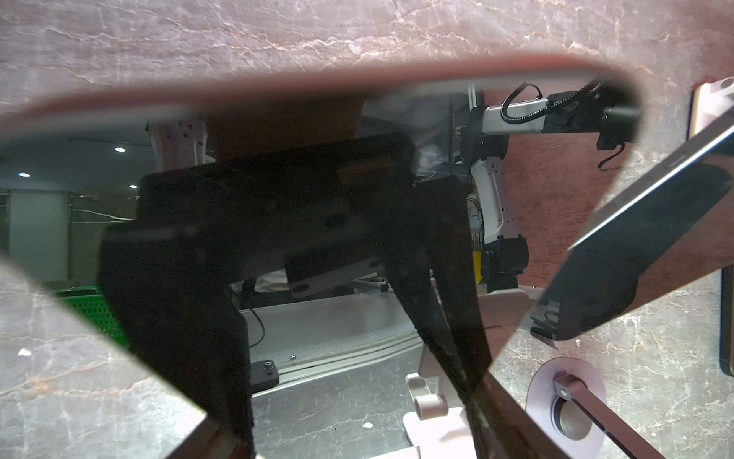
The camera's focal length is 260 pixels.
Q: I need to know which is nearer the camera, the spot at pixel (x=193, y=434) or the spot at pixel (x=607, y=388).
A: The spot at pixel (x=193, y=434)
Q: which one is more distant the spot at pixel (x=561, y=392) or the spot at pixel (x=482, y=371)
A: The spot at pixel (x=561, y=392)
Q: From the viewpoint of this shot, is the spot at pixel (x=641, y=231) under 4.9 centimeters away?
A: No
